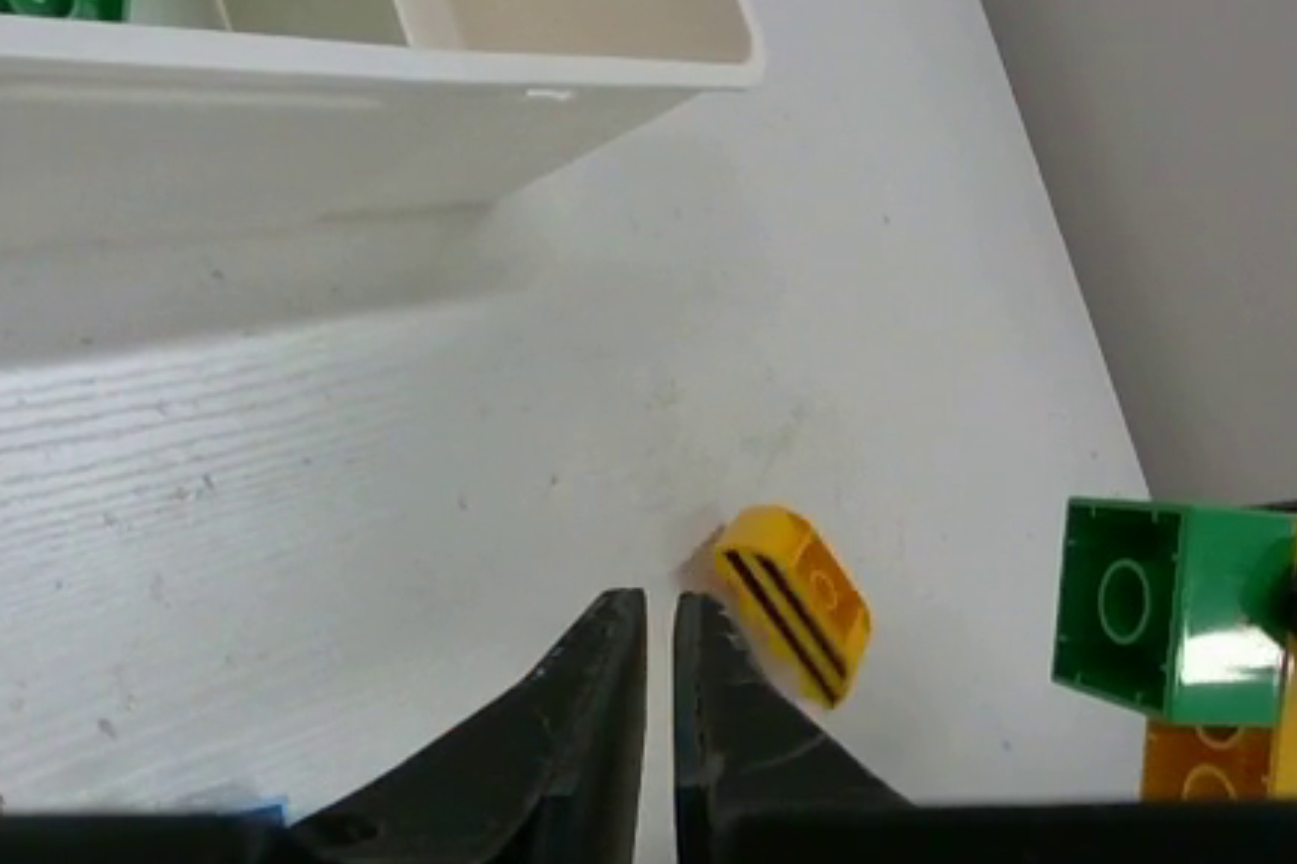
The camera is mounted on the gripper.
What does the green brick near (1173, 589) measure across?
3.3 centimetres

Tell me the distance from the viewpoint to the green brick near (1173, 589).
16.8 centimetres

